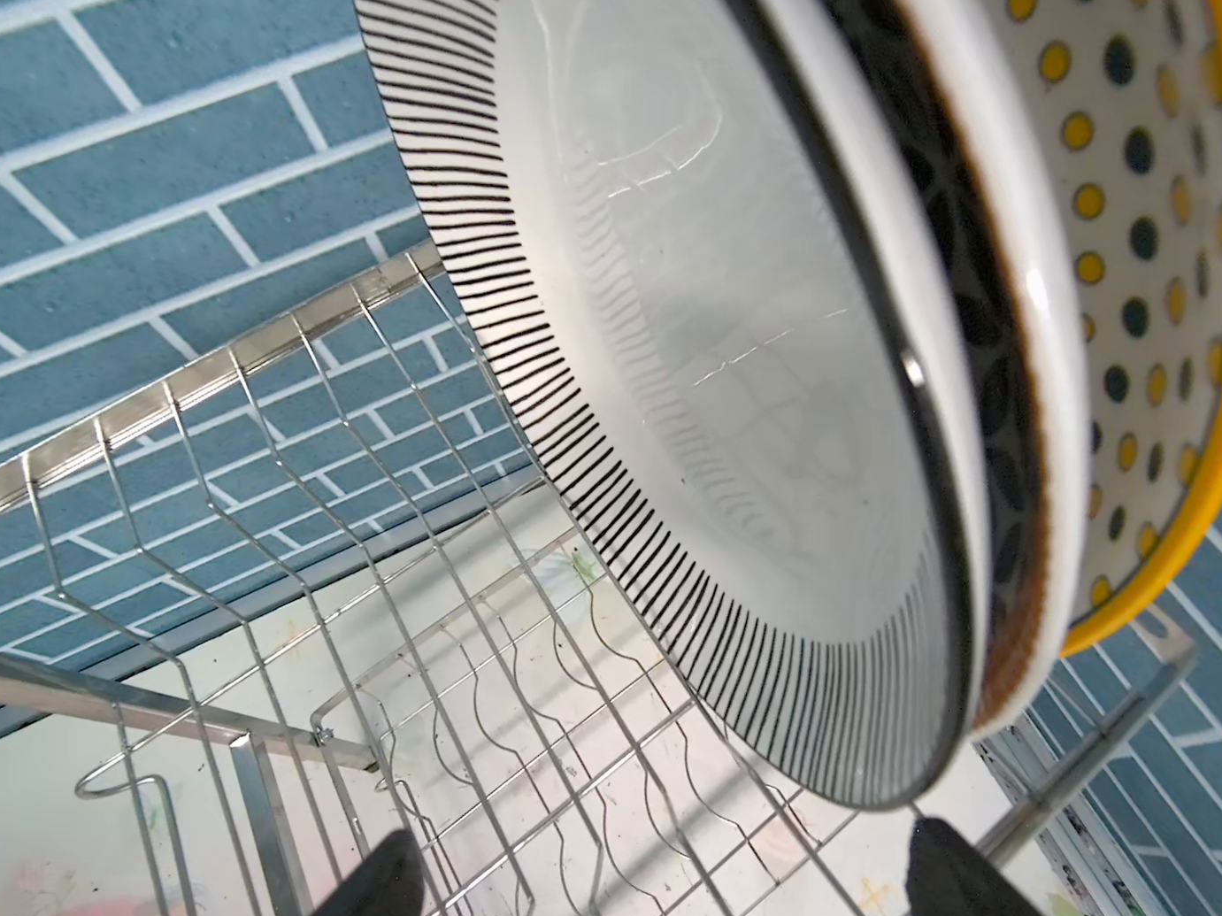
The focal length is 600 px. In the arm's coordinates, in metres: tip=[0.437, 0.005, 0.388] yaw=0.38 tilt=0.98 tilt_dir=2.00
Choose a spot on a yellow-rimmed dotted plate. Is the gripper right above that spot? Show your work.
Yellow-rimmed dotted plate: pixel (1135, 39)
Spot straight below the gripper: (691, 864)
Gap right in the picture ~ 0.060 m
Gap up in the picture ~ 0.076 m
Picture right, in the arm's axes = (cos(yaw), sin(yaw)) = (cos(0.38), sin(0.38)) = (0.929, 0.371)
Picture up, in the arm's axes = (-sin(yaw), cos(yaw)) = (-0.371, 0.929)
Move = gap right * picture right + gap up * picture up = 0.060 * (0.929, 0.371) + 0.076 * (-0.371, 0.929) = (0.028, 0.093) m
Target = tip + move = (0.437, 0.005) + (0.028, 0.093) = (0.465, 0.098) m
Length of the move = sqrt(0.028**2 + 0.093**2) = 0.097 m
Lined up (within 0.02 m)? 0.097 >= 0.02, so no
